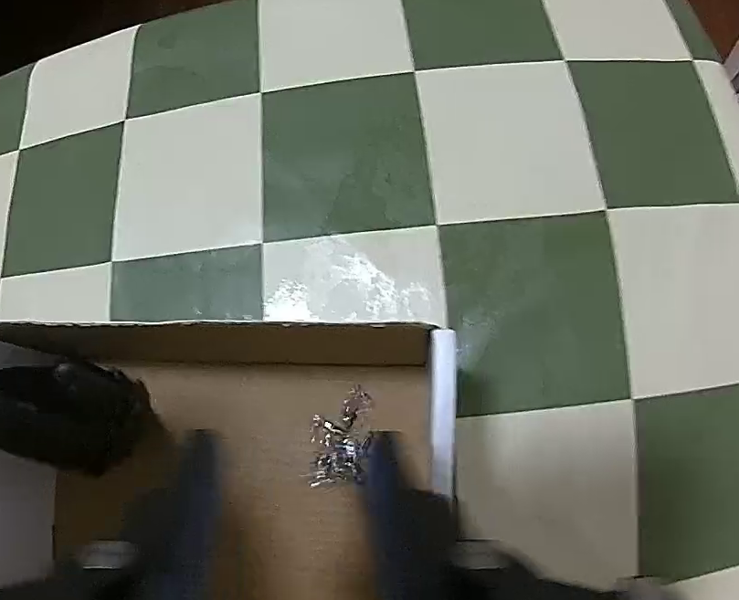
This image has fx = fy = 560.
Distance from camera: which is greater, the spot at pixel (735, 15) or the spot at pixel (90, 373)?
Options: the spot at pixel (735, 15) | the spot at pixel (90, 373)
the spot at pixel (735, 15)
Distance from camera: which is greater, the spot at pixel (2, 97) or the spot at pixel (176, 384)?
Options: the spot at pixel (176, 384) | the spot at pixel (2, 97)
the spot at pixel (2, 97)
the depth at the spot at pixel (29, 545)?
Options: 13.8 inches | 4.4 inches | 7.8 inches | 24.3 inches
7.8 inches
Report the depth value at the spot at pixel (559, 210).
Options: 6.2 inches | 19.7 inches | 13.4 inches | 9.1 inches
9.1 inches
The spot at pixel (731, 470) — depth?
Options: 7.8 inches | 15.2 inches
7.8 inches
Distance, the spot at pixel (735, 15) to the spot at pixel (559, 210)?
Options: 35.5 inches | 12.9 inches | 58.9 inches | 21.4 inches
35.5 inches
